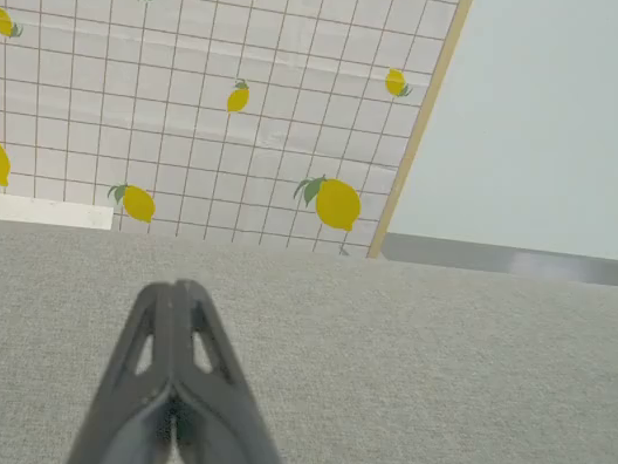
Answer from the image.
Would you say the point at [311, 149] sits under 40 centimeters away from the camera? No.
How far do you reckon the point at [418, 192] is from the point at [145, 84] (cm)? That's roughly 60.3 centimeters.
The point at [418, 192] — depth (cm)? Roughly 121.0 centimeters from the viewpoint.
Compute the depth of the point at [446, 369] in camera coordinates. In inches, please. Close to 14.2 inches.
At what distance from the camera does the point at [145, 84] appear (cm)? 82.3 centimeters.
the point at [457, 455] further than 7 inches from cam Yes.
